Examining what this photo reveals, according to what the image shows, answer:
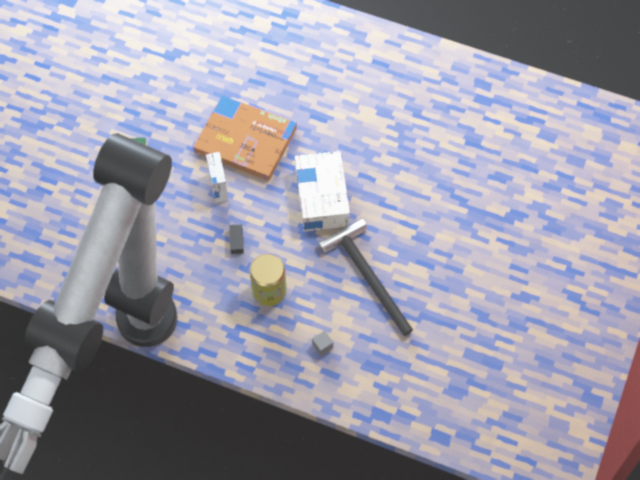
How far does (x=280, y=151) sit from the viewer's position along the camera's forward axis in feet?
9.478

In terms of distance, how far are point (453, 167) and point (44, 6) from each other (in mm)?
1061

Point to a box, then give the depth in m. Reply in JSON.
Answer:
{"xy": [322, 191], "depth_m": 2.799}

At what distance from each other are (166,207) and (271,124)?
0.999ft

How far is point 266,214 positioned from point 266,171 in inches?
3.85

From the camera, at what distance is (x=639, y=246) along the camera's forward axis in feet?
9.203

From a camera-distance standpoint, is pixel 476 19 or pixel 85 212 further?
pixel 476 19

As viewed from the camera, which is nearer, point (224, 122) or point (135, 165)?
point (135, 165)

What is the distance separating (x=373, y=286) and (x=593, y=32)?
4.852ft

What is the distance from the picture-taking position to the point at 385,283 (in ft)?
9.089

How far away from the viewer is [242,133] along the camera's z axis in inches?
114.59

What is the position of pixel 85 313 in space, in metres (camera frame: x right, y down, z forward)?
(-0.421, 0.132, 2.317)

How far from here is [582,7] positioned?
3.875 meters

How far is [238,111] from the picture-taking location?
115.62 inches

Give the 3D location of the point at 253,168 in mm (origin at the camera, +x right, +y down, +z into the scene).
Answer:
(-148, -159, 2870)

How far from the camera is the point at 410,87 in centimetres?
299.3

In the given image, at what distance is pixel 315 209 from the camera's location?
2.779 meters

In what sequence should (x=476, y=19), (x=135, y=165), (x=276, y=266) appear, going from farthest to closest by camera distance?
(x=476, y=19) → (x=276, y=266) → (x=135, y=165)

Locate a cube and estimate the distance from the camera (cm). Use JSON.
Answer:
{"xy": [322, 343], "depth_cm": 267.4}
